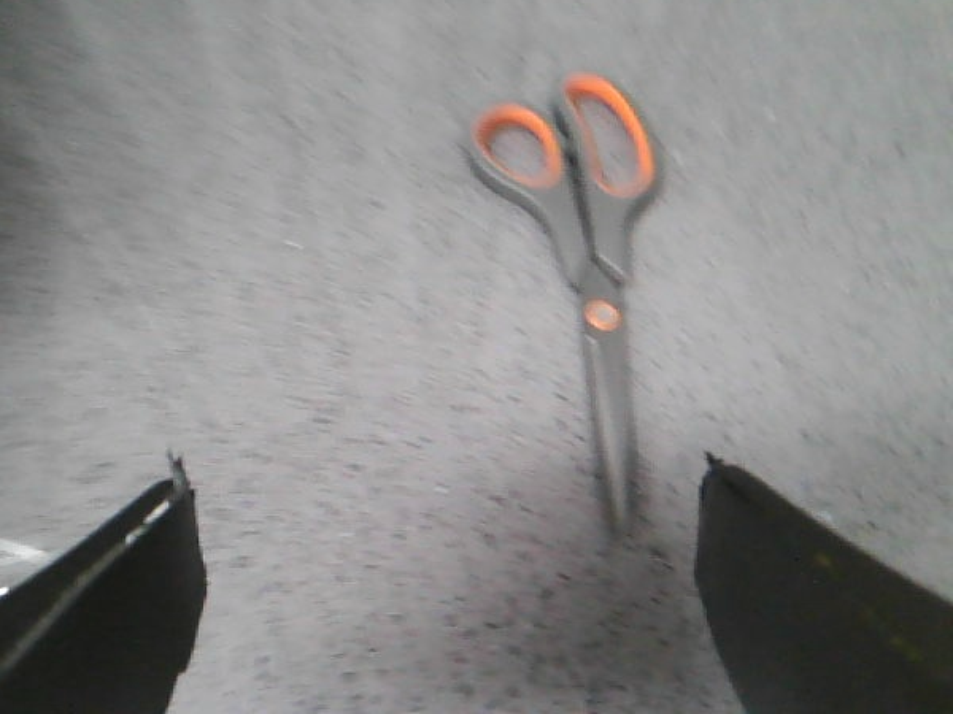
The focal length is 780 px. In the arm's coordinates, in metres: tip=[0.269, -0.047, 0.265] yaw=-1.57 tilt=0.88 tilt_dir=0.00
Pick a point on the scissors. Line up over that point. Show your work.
Scissors: at (588, 210)
Going straight down, the gripper lands at: (463, 650)
Error right in the image ~ 0.057 m
Error up in the image ~ 0.158 m
Image right, in the arm's axes = (cos(yaw), sin(yaw)) = (cos(-1.57), sin(-1.57)) = (0.001, -1.000)
Image up, in the arm's axes = (-sin(yaw), cos(yaw)) = (1.000, 0.001)
Move = error right * image right + error up * image up = 0.057 * (0.001, -1.000) + 0.158 * (1.000, 0.001) = (0.158, -0.057) m
New position = tip + move = (0.269, -0.047) + (0.158, -0.057) = (0.427, -0.104) m
Distance to move = sqrt(0.158**2 + (-0.057)**2) = 0.168 m
Lined up before moving (within 0.02 m)? 0.168 >= 0.02, so no
